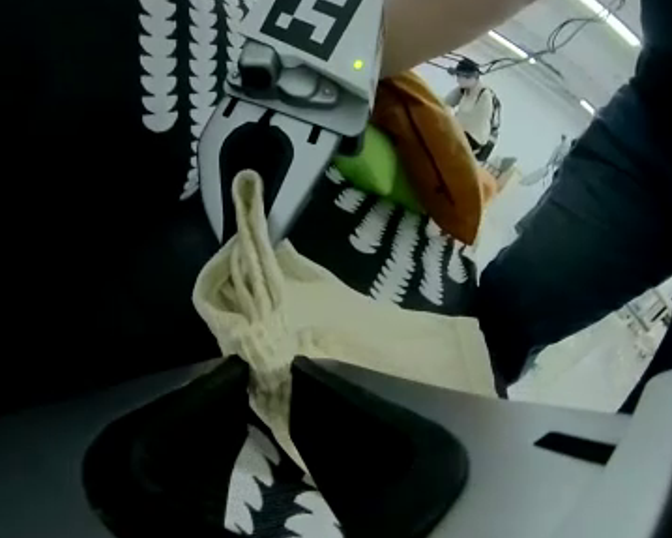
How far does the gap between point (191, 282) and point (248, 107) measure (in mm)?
183

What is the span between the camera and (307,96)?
0.523 ft

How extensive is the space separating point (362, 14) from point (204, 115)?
222mm

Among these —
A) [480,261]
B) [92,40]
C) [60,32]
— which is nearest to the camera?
[60,32]

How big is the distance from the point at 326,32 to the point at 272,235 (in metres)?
0.130

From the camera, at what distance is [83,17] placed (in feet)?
0.320

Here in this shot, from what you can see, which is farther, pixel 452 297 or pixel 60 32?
pixel 452 297

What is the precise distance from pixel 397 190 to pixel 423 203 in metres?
0.062

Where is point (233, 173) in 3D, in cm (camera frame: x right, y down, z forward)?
(-7.2, -6.7, 18.3)

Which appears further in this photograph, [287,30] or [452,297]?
[452,297]

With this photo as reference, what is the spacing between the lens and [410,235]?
55.6cm

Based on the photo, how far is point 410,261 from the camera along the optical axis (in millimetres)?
485

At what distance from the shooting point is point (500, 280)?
49.4 centimetres

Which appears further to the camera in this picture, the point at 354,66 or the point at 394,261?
the point at 394,261

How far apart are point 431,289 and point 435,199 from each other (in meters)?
0.163

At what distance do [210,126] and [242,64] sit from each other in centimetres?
5.3

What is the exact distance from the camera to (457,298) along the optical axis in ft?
1.612

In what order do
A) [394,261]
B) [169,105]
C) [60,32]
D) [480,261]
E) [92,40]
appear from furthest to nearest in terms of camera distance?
[480,261] > [394,261] > [169,105] > [92,40] > [60,32]

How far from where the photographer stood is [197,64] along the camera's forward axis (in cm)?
22.1

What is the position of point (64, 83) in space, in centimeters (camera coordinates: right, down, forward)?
(-18.6, -12.6, 11.2)

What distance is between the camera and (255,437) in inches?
8.23

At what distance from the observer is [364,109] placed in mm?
167

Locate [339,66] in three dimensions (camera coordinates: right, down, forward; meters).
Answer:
(0.007, -0.113, 0.137)
